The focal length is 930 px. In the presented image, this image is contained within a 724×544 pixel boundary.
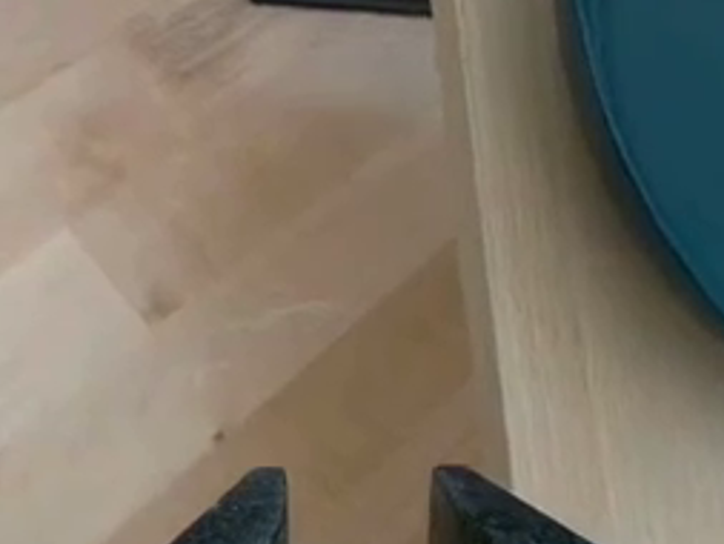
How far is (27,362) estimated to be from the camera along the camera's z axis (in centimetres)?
31.0

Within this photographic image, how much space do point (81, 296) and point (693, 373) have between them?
203 mm

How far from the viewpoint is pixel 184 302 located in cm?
33.7

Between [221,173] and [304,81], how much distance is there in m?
0.054

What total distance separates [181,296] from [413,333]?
0.094m

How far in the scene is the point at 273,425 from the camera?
13.40 inches

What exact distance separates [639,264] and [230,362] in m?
0.161

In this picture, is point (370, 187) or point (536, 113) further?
point (370, 187)

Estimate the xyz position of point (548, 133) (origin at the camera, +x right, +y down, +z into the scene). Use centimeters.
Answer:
(4.5, -3.3, 23.3)

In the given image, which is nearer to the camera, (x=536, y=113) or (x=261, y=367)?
(x=536, y=113)

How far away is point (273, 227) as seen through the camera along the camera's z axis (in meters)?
0.358

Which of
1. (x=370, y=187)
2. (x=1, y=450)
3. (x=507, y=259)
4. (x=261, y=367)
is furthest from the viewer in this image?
(x=370, y=187)

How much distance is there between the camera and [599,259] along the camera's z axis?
0.231 metres

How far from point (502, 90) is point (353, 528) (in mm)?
184

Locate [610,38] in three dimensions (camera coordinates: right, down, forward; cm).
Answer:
(5.6, -5.3, 22.1)

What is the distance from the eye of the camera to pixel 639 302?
0.763 feet

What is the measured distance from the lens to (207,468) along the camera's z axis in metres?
0.327

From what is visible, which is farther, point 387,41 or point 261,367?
point 387,41

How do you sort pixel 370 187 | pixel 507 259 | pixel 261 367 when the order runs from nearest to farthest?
pixel 507 259 < pixel 261 367 < pixel 370 187

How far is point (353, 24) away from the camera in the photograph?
391mm

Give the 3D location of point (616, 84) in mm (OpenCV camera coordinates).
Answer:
(57, -42, 219)

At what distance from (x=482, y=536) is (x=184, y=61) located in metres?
0.301

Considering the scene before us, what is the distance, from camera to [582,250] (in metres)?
0.229
